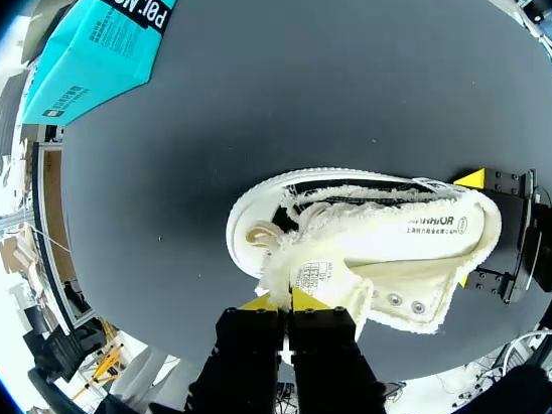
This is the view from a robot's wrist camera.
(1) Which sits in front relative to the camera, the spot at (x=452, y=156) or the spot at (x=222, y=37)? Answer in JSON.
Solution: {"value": "spot at (x=452, y=156)"}
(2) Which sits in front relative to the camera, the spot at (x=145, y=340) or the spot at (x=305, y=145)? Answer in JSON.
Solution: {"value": "spot at (x=305, y=145)"}
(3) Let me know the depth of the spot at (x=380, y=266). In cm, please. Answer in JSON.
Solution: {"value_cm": 15.9}
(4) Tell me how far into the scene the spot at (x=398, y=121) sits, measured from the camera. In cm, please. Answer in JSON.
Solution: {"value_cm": 17.0}
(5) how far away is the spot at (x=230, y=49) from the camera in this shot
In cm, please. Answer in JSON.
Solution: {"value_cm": 19.5}
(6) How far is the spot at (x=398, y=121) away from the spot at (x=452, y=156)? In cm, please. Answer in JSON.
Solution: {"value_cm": 7.2}
